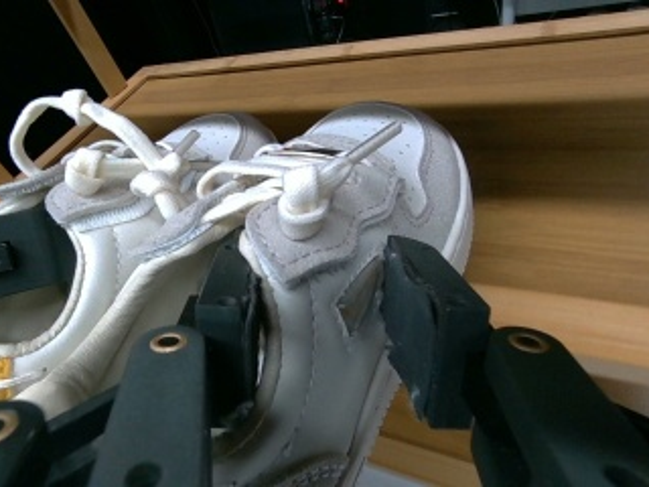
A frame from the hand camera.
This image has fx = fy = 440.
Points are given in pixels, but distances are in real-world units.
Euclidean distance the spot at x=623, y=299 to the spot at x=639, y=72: 14.1 cm
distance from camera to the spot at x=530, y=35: 26.9 cm
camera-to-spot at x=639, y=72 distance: 22.5 cm
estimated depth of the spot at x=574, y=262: 15.9 cm
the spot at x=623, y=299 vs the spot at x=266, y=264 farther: The spot at x=623, y=299
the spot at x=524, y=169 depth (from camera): 19.7 cm
